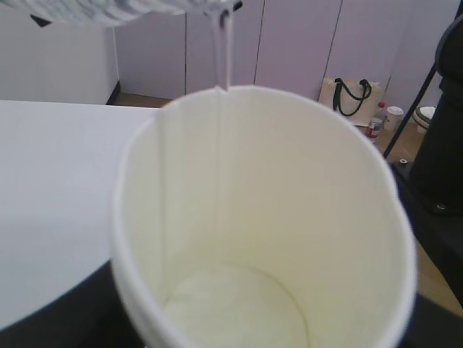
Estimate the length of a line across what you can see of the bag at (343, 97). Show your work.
Real size ≈ 37.4 cm
Edges: (320, 92), (377, 106)
Size in pixels = sqrt((377 - 320)^2 + (106 - 92)^2) = 59 px
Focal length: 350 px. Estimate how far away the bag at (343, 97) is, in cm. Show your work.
Depth = focal length * real size / size in pixels = 350 * 37.4 / 59 = 221.9 cm
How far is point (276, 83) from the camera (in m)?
2.103
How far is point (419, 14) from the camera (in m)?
1.947
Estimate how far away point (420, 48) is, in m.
2.052
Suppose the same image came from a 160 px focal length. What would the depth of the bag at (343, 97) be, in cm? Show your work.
Depth = focal length * real size / size in pixels = 160 * 37.4 / 59 = 101.4 cm
